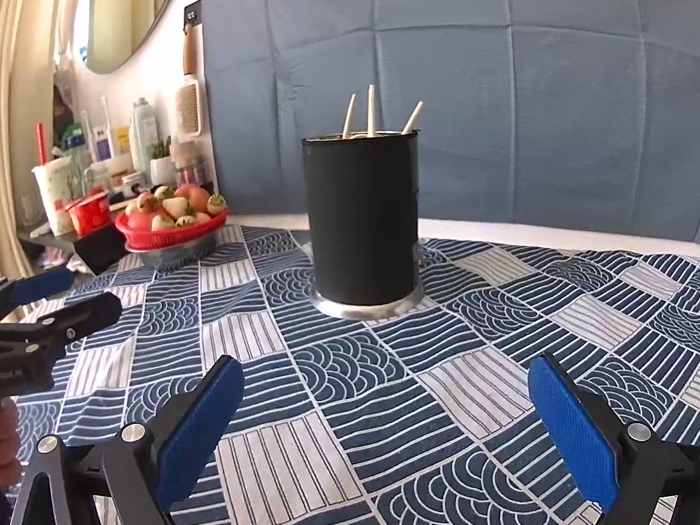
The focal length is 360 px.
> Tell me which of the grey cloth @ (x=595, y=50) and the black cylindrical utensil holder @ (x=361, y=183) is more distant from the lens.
the grey cloth
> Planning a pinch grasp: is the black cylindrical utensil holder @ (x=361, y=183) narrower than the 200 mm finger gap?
yes
